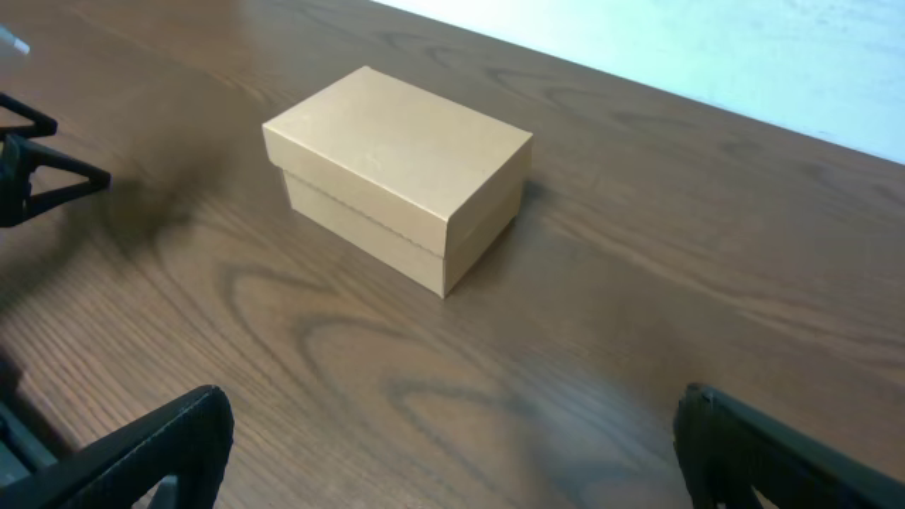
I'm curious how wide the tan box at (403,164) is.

That'd be about 21.6 cm.

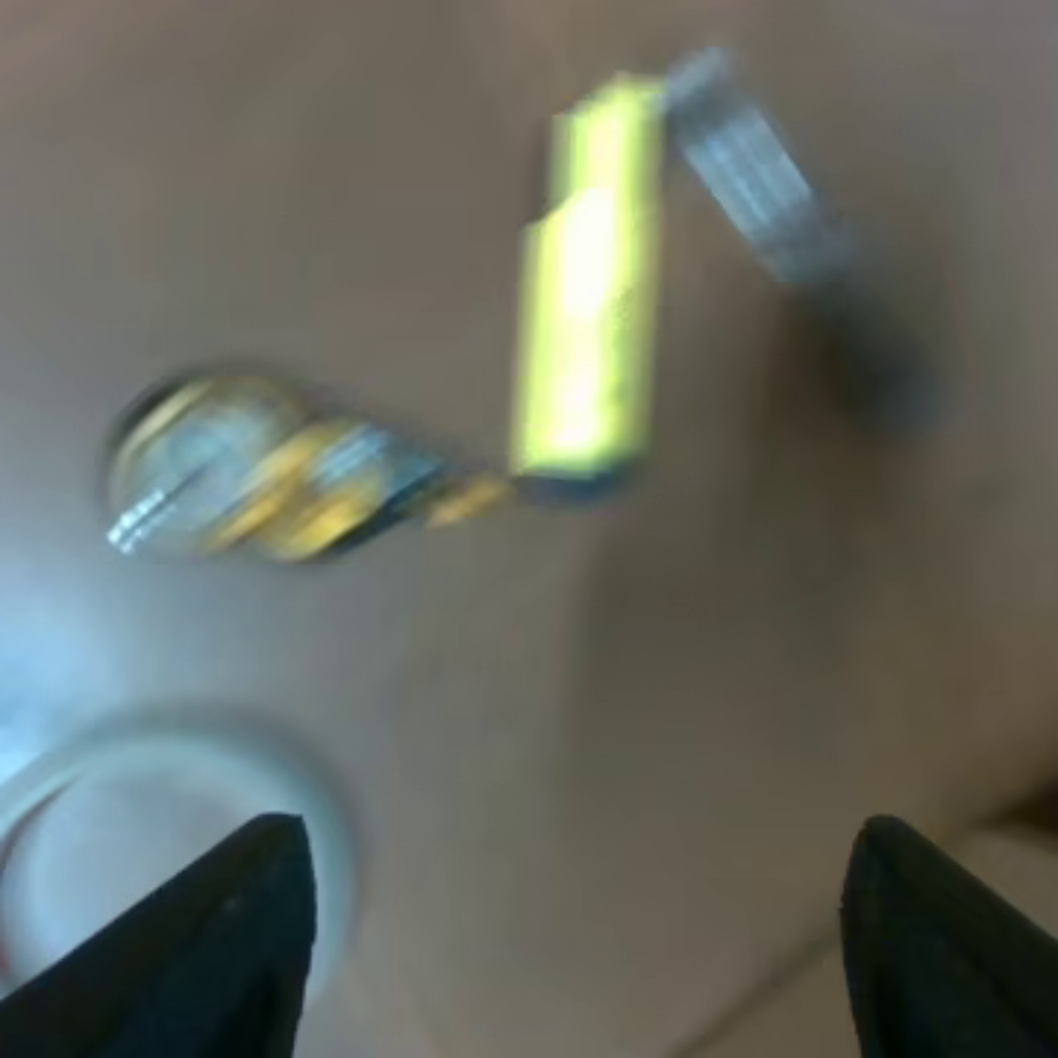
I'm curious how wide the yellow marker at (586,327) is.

That'd be about 3.9 cm.

